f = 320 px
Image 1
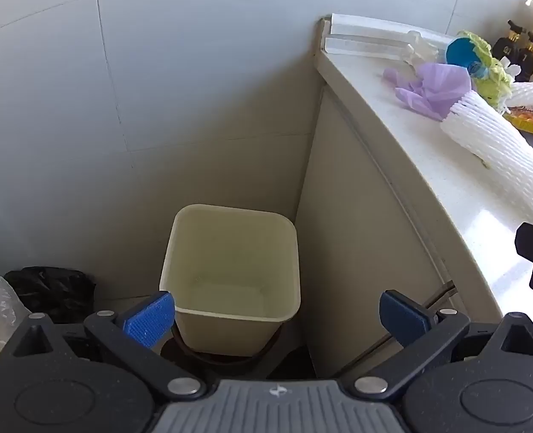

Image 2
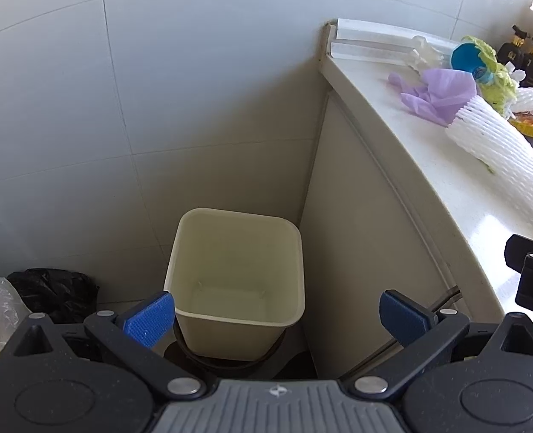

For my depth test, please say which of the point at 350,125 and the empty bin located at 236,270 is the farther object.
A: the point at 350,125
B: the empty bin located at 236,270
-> B
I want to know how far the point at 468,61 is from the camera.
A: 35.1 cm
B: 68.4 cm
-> A
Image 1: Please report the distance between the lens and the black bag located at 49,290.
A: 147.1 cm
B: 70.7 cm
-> B
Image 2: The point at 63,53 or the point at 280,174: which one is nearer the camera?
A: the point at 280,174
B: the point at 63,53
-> B
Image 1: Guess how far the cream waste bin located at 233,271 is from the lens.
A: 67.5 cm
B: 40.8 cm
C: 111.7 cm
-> A
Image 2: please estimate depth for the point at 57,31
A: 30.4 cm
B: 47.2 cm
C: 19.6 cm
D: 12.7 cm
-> A
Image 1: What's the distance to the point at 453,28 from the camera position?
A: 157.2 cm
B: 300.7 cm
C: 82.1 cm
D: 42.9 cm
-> D
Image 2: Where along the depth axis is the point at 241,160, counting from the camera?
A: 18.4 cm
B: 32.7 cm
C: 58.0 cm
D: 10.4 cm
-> C
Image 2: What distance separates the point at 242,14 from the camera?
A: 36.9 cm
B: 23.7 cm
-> A
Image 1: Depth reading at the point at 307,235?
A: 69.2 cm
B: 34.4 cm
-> A
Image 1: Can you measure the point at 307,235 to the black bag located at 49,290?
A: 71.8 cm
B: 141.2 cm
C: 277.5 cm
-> A
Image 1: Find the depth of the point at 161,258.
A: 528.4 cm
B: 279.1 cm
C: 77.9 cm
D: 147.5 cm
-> C
